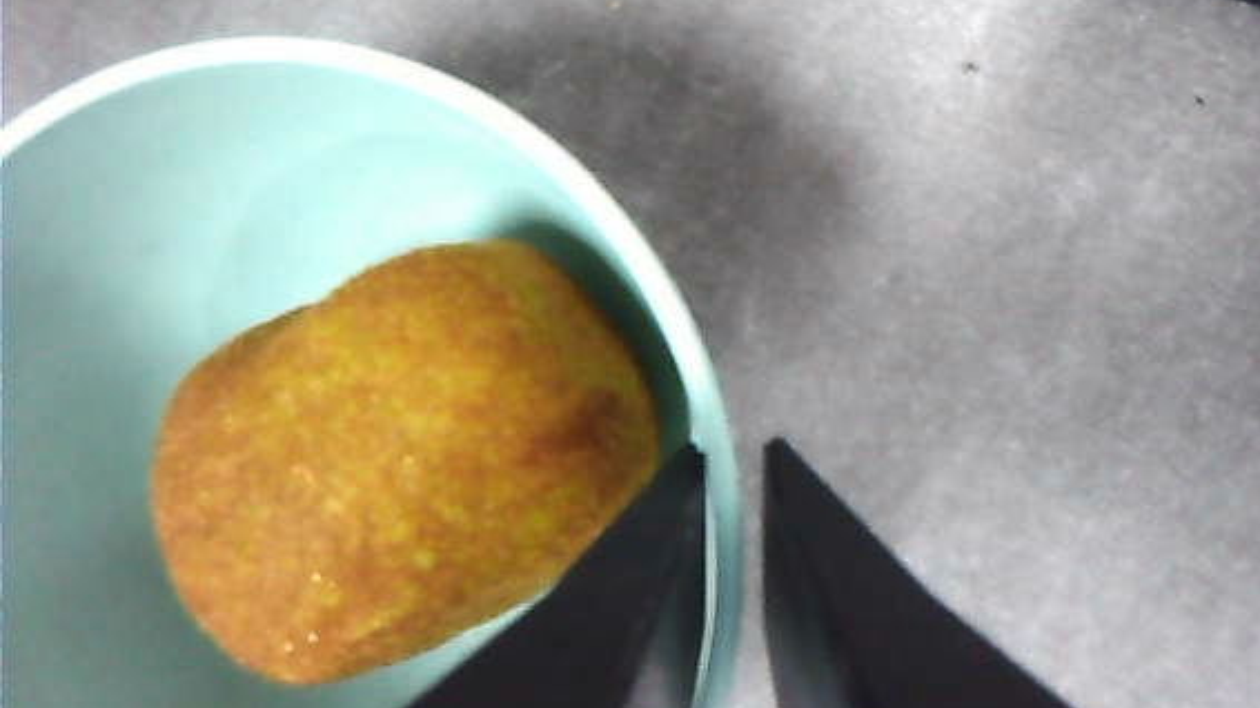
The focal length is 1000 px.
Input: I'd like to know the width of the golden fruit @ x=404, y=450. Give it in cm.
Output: 4.7cm
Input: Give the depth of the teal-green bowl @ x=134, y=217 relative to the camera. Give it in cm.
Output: 14.0cm
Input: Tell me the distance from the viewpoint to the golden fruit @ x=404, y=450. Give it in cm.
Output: 12.3cm
